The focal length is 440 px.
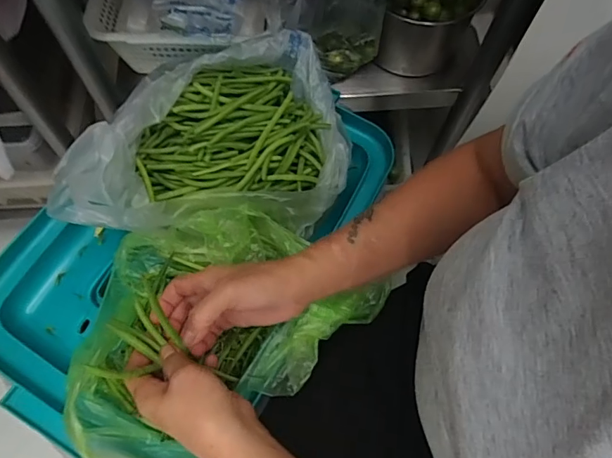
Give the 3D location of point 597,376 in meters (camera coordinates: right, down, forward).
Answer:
(0.126, 0.064, 0.191)

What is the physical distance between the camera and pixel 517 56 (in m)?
0.436

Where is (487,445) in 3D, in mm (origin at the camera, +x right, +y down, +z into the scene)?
(92, 111, 225)

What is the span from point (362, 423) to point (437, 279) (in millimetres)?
227

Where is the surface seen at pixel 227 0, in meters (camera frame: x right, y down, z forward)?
(-0.110, -0.320, 0.618)

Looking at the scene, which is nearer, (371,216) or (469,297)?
(469,297)

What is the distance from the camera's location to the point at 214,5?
60.6cm

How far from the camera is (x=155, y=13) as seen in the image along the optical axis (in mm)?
593

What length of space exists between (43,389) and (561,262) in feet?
1.554

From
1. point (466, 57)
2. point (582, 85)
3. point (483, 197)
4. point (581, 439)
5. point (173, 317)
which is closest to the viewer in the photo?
point (581, 439)

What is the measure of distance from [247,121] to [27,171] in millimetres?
611

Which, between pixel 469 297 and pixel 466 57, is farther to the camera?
pixel 466 57

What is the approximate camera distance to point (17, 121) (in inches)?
27.43

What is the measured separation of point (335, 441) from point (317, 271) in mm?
177

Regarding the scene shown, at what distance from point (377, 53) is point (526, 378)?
569mm

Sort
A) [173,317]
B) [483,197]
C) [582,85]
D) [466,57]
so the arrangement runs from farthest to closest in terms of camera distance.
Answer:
[466,57] → [173,317] → [483,197] → [582,85]

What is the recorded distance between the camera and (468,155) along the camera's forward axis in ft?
1.235

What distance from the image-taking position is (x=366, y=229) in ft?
1.268

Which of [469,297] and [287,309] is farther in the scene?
[287,309]

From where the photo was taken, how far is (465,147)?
0.384m

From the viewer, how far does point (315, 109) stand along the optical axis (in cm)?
52.1

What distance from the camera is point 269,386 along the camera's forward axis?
425 mm

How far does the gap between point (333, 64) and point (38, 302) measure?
0.502 metres
